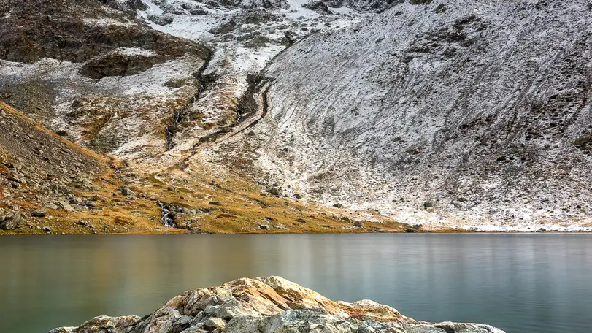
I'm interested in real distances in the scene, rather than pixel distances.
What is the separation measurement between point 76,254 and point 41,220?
82.5ft

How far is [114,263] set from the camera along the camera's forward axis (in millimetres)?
41085

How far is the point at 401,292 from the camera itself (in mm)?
31255

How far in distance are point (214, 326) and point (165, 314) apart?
6.76 feet

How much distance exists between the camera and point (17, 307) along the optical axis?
24674 mm

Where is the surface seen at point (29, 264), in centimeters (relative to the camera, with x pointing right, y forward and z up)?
(-1959, 3871, -714)

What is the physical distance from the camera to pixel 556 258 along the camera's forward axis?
50163mm

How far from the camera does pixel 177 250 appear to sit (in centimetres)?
5205

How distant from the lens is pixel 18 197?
71.9 meters

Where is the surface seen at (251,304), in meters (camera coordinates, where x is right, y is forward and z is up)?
(-1.33, 15.31, -3.80)

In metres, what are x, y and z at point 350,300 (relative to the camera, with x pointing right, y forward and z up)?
(2.56, 28.31, -6.72)

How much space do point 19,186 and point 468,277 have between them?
2462 inches

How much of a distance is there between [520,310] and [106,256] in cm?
3210

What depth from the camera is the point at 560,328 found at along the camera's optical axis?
2383cm

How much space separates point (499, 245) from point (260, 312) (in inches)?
2151

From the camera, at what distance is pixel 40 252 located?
154ft

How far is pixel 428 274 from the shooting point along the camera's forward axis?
129 ft
